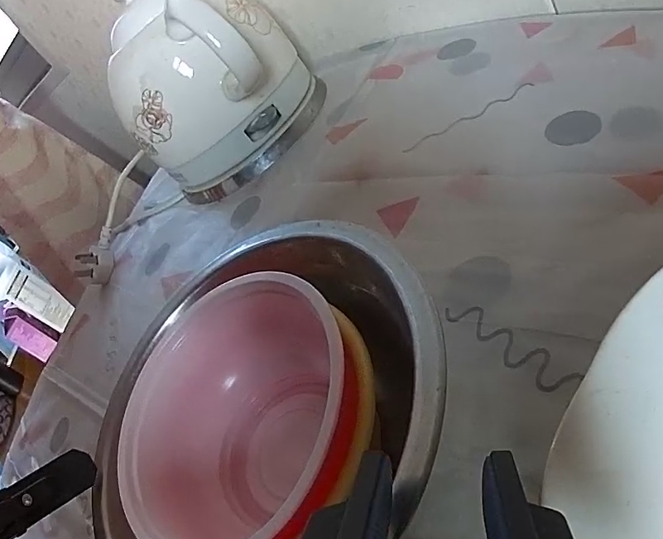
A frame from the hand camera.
The surface at (166, 180) is how far from the camera (meters)? 0.512 m
Where along the depth axis is the surface at (438, 7), counting from the camera (meters)? 0.371 m
what depth is the surface at (201, 326) at
(in meters) 0.192 m
From the camera, how far is the surface at (84, 123) (meters)? 0.736 m
